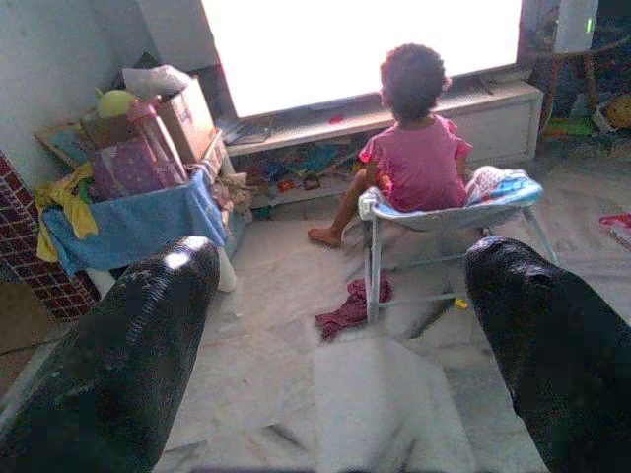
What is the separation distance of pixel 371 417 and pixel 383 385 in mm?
83

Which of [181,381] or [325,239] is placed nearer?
[181,381]

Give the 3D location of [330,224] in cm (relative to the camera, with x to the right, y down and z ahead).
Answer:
(4.8, -4.4, 155.5)

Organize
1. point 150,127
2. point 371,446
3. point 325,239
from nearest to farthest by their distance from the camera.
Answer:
point 371,446 → point 150,127 → point 325,239

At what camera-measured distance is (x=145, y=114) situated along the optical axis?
1.11 m

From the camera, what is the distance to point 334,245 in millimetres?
1434

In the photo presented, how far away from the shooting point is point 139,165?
1.13 m

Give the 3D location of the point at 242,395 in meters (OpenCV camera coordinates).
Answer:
(-0.194, 0.407, 1.015)

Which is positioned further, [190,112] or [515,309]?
[190,112]

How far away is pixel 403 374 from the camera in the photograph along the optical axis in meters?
0.97

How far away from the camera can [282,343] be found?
1.12 meters

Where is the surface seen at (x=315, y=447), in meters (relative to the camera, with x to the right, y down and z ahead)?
(-0.005, 0.466, 0.874)

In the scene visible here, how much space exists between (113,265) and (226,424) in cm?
61.2

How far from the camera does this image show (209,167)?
1291mm

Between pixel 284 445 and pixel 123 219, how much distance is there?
0.76 m

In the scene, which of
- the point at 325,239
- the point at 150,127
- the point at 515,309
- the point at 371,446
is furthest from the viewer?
the point at 325,239

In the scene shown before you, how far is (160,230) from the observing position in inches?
46.36

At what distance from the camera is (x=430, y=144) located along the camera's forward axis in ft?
3.55

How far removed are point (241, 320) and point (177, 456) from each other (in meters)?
0.41

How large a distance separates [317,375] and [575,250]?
0.85m

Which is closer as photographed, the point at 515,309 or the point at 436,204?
the point at 515,309

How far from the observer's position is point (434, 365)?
0.97 metres

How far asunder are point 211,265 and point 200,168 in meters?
1.18
